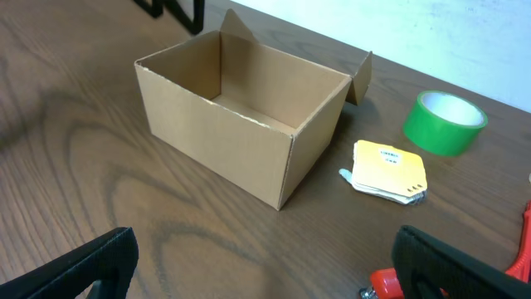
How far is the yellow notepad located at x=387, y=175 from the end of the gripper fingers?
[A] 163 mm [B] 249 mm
B

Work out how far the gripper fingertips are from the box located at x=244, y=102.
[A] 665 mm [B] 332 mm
B

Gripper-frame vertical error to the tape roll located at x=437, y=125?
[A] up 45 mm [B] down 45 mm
B

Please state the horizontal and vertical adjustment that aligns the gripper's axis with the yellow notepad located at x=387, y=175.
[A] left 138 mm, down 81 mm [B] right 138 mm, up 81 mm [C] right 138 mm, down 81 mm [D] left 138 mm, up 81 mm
C

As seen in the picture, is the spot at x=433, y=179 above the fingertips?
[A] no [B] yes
B

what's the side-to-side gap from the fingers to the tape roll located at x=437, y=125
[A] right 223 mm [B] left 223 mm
A

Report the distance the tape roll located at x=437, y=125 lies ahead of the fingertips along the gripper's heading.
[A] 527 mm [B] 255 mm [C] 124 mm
B

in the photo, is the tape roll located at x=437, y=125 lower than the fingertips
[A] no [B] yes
A

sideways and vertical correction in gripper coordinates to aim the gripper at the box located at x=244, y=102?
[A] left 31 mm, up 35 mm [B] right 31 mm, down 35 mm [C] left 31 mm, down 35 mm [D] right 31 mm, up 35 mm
C

